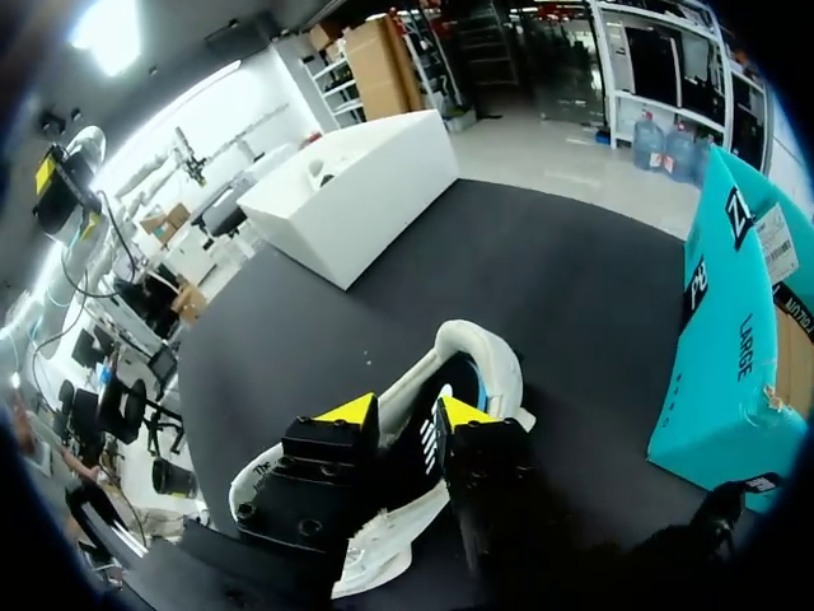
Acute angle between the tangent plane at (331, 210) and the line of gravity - 3 deg
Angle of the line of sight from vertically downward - 42 deg
